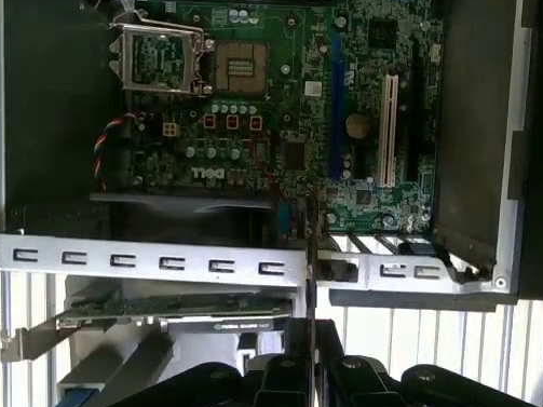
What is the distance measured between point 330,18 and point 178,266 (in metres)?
0.24

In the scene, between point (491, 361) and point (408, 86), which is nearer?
point (408, 86)

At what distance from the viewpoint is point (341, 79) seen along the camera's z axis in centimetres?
33.2

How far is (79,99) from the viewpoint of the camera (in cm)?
27.3

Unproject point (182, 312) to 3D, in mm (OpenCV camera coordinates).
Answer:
(-60, 74, 291)

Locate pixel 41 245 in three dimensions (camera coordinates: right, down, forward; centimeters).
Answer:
(-10.2, 1.9, 19.1)

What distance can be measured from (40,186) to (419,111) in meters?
0.27

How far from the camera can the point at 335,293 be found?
22.1 centimetres

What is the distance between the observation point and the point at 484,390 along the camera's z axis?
0.329 feet

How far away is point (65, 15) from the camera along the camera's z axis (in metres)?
0.25

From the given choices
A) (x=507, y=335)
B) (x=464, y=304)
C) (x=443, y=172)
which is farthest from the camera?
(x=507, y=335)

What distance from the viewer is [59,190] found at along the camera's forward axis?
10.06 inches

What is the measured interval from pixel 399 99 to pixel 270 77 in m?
0.10

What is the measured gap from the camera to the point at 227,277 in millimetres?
190

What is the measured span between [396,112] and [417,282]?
18.1 centimetres

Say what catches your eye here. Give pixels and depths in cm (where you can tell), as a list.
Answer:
- metal bracket (37, 340): 26.1 cm
- green motherboard (290, 98): 33.7 cm
- ram (312, 261)

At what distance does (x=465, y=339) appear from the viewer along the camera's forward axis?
36.3cm

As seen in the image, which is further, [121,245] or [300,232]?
[300,232]
